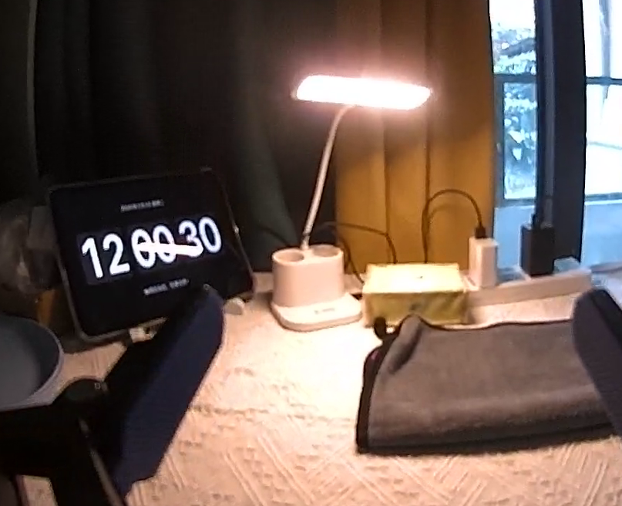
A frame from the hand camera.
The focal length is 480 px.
(1) Who's closer to the camera, the tablet clock @ (147, 249) or the surface at (264, 258)?
Solution: tablet clock @ (147, 249)
(2) Which one is less deep in the scene, the surface at (490, 92) or the grey towel @ (475, 382)?
Solution: grey towel @ (475, 382)
(3) Let me know the depth of the white textured tablecloth @ (321, 501). Use cm. Leave out the unit.
Solution: 29.7
(4) Depth to the tissue box @ (415, 289), please. Use cm. Leave out the unit.
Solution: 53.9
(5) Tell me how far into the scene the lit desk lamp @ (363, 91) sits, measured from the camera. Use cm. Leave out the unit.
Solution: 45.5
(6) Determine the distance from the white textured tablecloth @ (321, 501) to the tissue box @ (415, 289). Use cm. Leave out the unit.
Solution: 29.9
